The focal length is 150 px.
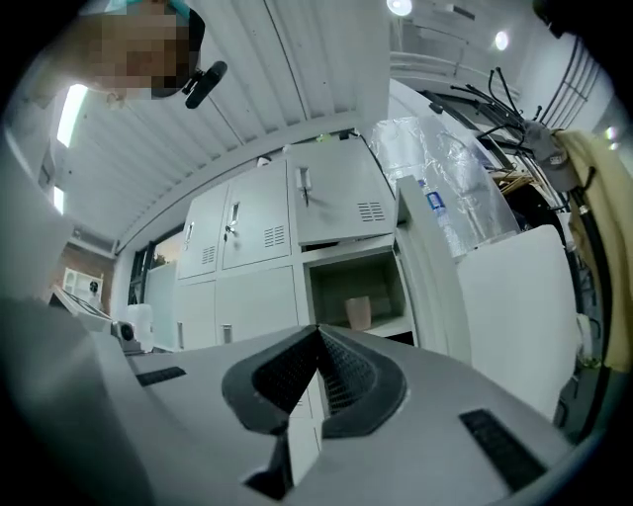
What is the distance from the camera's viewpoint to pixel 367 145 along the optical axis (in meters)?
0.498

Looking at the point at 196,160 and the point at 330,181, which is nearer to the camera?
the point at 330,181

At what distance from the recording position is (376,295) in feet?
2.232

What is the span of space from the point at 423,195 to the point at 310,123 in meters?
1.623

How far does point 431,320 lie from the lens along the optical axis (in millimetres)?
161

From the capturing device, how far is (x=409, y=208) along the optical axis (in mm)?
139

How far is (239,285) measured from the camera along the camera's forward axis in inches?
16.42

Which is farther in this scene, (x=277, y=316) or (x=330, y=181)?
(x=330, y=181)

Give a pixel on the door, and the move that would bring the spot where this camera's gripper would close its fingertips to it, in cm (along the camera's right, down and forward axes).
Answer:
[431,282], offset (14.7, -1.7, 4.9)

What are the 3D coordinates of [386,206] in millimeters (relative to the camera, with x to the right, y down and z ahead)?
(195, -132, 390)

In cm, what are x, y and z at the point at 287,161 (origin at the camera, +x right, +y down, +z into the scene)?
(-12.2, -37.1, 54.9)

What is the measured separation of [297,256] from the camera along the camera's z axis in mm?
407

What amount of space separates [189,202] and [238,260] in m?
1.851

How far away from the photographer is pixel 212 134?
109.4 cm

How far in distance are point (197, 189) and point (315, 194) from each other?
1860mm

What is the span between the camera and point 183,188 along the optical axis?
145.3 cm

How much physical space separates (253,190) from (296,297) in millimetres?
444
